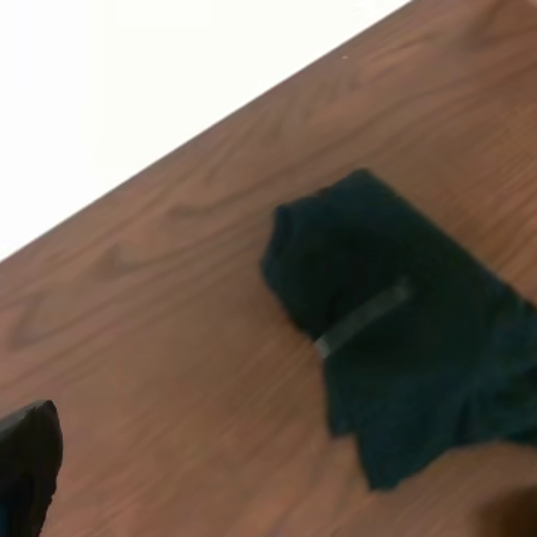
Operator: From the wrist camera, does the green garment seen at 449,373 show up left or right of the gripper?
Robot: Right
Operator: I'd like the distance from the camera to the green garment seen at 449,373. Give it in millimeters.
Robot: 274 millimetres
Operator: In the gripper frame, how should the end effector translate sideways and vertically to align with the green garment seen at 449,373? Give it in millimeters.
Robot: Right by 83 millimetres, down by 98 millimetres
